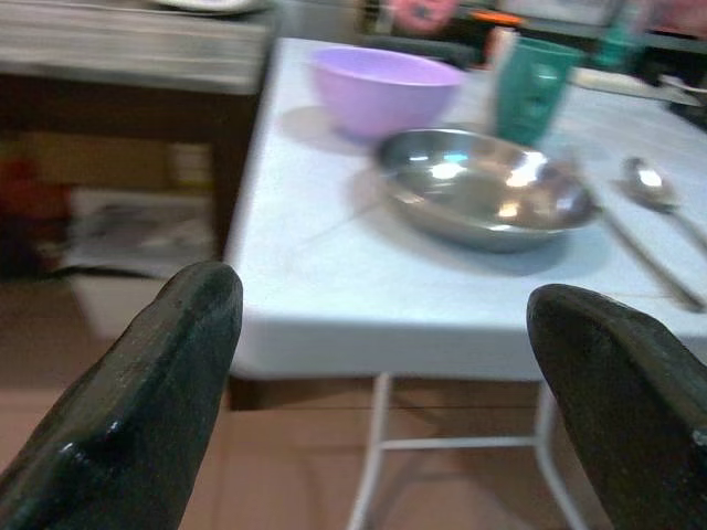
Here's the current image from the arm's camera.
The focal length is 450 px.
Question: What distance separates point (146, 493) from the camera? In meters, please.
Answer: Depth: 0.061 m.

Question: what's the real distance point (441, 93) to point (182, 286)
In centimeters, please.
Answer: Roughly 33.6 cm.

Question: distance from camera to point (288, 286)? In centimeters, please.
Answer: I'd estimate 23.2 cm.

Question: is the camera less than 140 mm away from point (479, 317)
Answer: no

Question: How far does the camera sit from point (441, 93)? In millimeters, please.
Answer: It's 369 mm away.

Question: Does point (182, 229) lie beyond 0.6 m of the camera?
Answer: yes

